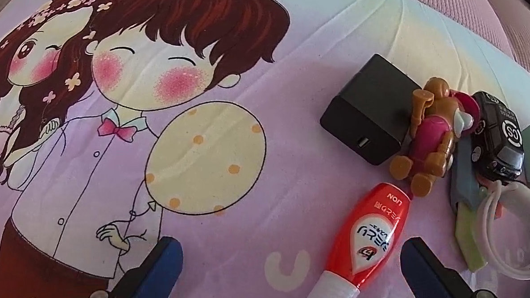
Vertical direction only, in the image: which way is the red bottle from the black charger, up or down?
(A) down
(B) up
A
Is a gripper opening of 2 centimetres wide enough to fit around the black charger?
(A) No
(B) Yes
A
